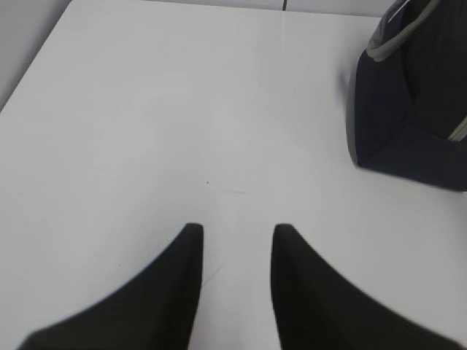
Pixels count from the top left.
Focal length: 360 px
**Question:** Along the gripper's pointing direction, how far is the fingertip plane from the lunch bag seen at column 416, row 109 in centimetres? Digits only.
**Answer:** 27.2

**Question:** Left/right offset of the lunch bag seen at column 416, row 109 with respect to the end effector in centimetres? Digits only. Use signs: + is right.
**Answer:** 18.6

